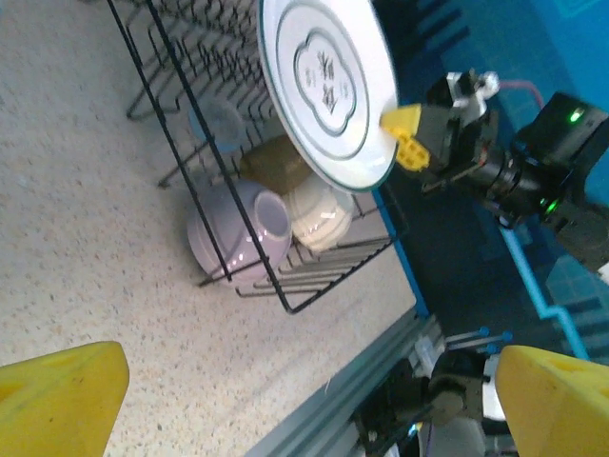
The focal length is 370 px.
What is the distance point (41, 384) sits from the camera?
0.069 meters

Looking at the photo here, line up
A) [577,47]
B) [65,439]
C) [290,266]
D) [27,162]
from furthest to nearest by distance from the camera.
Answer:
[577,47] → [290,266] → [27,162] → [65,439]

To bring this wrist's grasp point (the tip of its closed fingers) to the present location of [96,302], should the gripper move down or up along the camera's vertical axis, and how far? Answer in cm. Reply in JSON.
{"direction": "down", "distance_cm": 2.6}

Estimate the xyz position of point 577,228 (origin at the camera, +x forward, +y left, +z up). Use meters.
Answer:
(0.356, -0.265, 0.000)

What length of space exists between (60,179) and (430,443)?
651 mm

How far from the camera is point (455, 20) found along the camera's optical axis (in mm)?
744

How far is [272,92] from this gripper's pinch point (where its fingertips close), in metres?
0.190

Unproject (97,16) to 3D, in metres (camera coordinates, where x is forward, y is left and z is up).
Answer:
(0.404, 0.228, 0.233)

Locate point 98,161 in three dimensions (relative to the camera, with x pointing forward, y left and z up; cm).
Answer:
(34.3, 19.2, 6.2)

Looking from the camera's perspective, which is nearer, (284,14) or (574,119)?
(284,14)

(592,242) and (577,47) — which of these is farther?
(577,47)

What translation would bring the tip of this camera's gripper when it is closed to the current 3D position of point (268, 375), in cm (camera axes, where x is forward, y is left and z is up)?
(31.1, 4.0, -12.7)

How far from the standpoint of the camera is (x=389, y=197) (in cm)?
85.7

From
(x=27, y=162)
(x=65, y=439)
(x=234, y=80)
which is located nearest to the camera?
(x=65, y=439)

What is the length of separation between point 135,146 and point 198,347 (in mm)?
213

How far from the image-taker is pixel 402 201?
847 millimetres

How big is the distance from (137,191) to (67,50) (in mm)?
154

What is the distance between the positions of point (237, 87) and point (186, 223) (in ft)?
0.850

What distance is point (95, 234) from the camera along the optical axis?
0.315 metres

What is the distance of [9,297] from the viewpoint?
0.831 ft

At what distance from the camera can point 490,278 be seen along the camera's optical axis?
0.760m

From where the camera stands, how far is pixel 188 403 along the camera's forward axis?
0.324 meters

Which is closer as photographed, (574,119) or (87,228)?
(87,228)

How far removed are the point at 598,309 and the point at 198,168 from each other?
0.732 m

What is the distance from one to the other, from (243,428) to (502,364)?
327 millimetres

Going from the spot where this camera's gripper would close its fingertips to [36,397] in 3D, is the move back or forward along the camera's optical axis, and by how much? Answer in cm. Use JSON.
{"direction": "back", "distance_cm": 2.8}

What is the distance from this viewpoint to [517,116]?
0.703 meters
